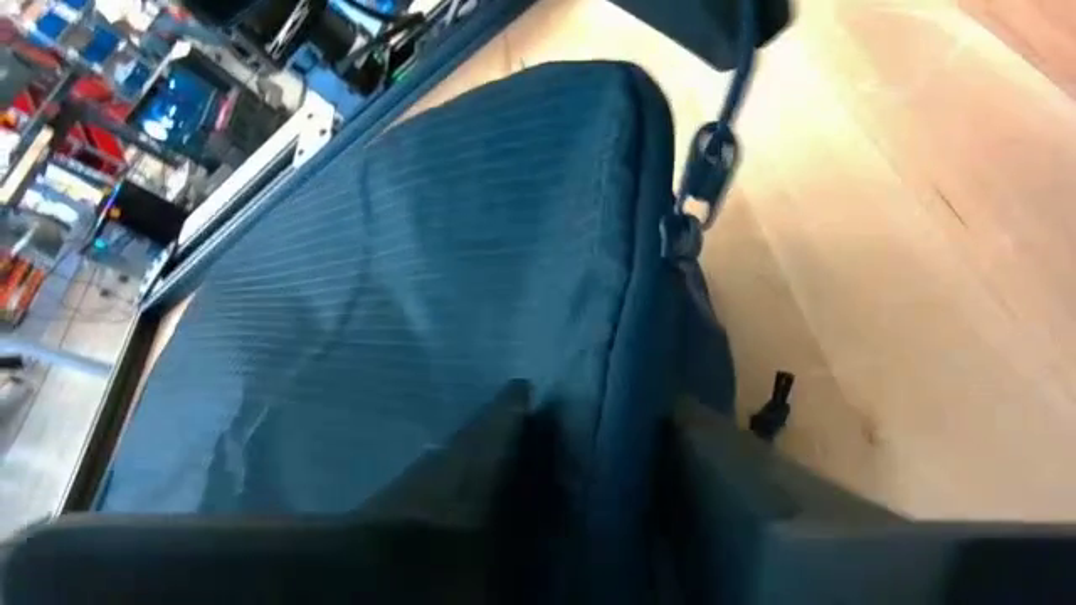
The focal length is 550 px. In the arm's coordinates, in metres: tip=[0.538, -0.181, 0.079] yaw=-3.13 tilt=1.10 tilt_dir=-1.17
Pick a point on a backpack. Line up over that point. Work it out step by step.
Backpack: pixel (404, 288)
Going straight down, the gripper lands at: (592, 403)
Error right in the picture ≈ -0.080 m
Error up in the picture ≈ 0.072 m
Picture right, in the arm's axes = (cos(yaw), sin(yaw)) = (cos(-3.13), sin(-3.13)) = (-1.000, -0.012)
Picture up, in the arm's axes = (-sin(yaw), cos(yaw)) = (0.012, -1.000)
Move = error right · picture right + error up · picture up = -0.080 · (-1.000, -0.012) + 0.072 · (0.012, -1.000) = (0.081, -0.071) m
New position = tip + move = (0.538, -0.181) + (0.081, -0.071) = (0.619, -0.252) m
Length of the move = √(0.081² + (-0.071)²) = 0.108 m
Lined up before moving (within 0.02 m)? 0.108 ≥ 0.02, so no
